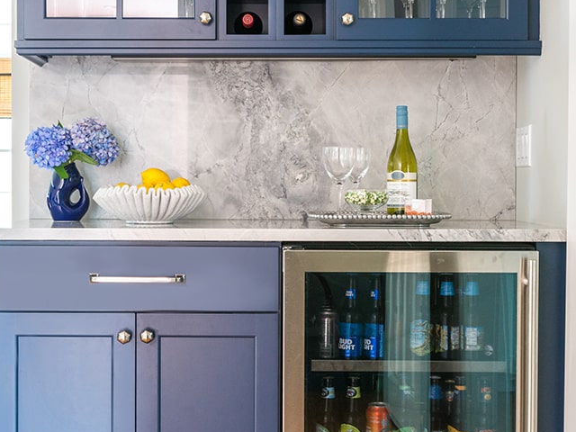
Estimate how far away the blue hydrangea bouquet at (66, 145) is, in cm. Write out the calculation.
Opposite edges: (27, 155), (115, 136)
True size ≈ 27.8 cm
Apparent size = √((115 - 27)² + (155 - 136)²) = 90 px
Focal length ≈ 810 px
Depth = focal length · true size / apparent size = 810 · 27.8 / 90 = 250.2 cm
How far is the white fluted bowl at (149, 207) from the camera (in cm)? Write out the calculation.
Opposite edges: (93, 199), (204, 199)
True size ≈ 31.4 cm
Apparent size = 204 - 93 = 111 px
Depth = focal length · true size / apparent size = 810 · 31.4 / 111 = 229.1 cm
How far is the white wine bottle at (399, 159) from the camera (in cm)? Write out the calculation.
Opposite edges: (402, 105), (402, 214)
True size ≈ 33.1 cm
Apparent size = 214 - 105 = 109 px
Depth = focal length · true size / apparent size = 810 · 33.1 / 109 = 246.0 cm
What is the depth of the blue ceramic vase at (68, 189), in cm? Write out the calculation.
Opposite edges: (70, 163), (69, 223)
True size ≈ 18.3 cm
Apparent size = √((70 - 69)² + (223 - 163)²) = 60 px
Depth = focal length · true size / apparent size = 810 · 18.3 / 60 = 247.1 cm
